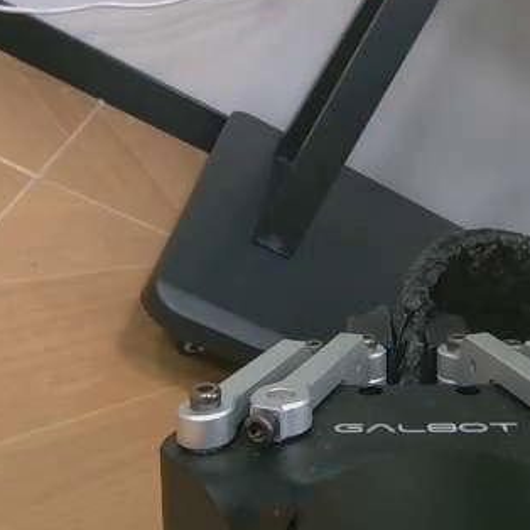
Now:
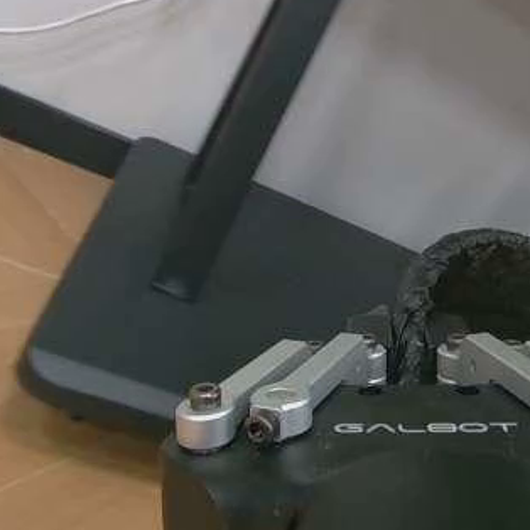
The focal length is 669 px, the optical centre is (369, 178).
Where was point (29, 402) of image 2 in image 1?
[143, 334]
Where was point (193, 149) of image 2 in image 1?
[283, 127]
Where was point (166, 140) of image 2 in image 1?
[258, 117]
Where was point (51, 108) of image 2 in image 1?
[154, 80]
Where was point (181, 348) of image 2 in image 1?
[280, 297]
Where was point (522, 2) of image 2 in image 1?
out of view
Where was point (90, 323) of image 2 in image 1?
[203, 266]
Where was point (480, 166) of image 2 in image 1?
out of view
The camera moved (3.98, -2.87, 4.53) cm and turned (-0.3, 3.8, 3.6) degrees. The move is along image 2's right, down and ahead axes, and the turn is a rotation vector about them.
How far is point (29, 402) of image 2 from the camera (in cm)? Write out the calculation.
Same point in image 1: (143, 334)
Lens distortion: small
Corrected for the turn = (143, 334) rotated by (0.3, -3.8, -3.6) degrees = (103, 350)
Shift in x = 103 - 29 = 74 px
Pixels from centre = 103 - 369 = -266 px
Depth = (focal length * move right - pixels from centre * move ahead) / shift = (669 * 3.98 - (-266) * 4.53) / 74 = (2662.62 - (-1204.98)) / 74 = 3867.6 / 74 = 52.3 cm
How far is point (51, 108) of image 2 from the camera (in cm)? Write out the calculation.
Same point in image 1: (154, 80)
Lens distortion: small
Corrected for the turn = (154, 80) rotated by (0.3, -3.8, -3.6) degrees = (98, 89)
Shift in x = 98 - 51 = 47 px
Pixels from centre = 98 - 369 = -271 px
Depth = (focal length * move right - pixels from centre * move ahead) / shift = (669 * 3.98 - (-271) * 4.53) / 47 = (2662.62 - (-1227.63)) / 47 = 3890.25 / 47 = 82.8 cm
